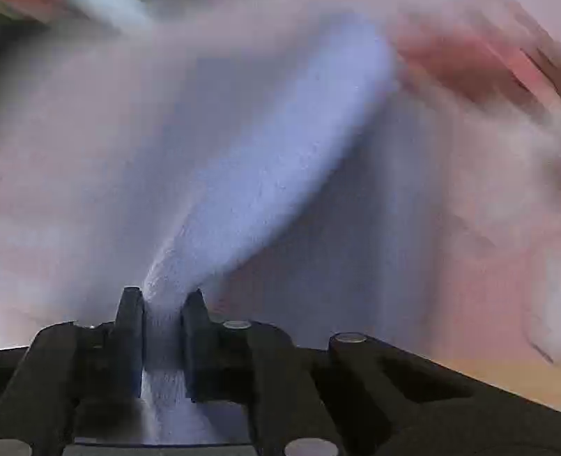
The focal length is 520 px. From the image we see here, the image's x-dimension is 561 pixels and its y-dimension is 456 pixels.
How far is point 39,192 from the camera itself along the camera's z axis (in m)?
0.38

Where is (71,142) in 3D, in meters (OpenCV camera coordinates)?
(-0.171, -0.070, 0.400)

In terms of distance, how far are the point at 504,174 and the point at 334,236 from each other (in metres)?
0.08

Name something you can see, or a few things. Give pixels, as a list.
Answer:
- lavender garment (272,159)

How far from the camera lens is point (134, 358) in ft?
0.31

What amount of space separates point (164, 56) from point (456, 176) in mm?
273

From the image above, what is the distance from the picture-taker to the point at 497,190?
0.714ft

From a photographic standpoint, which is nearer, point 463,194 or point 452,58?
point 463,194

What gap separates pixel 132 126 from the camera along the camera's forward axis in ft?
1.21

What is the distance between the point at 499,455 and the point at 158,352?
0.08 meters

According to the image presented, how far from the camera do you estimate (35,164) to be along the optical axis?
0.41 meters

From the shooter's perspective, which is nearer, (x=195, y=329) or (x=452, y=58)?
(x=195, y=329)

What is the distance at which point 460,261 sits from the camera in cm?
20.9

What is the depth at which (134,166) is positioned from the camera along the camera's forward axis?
1.116ft

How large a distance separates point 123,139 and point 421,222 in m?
0.23

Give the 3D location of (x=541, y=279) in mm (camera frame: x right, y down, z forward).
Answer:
(105, 22, 188)

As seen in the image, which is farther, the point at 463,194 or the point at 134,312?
the point at 463,194

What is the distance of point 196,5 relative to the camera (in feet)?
1.42
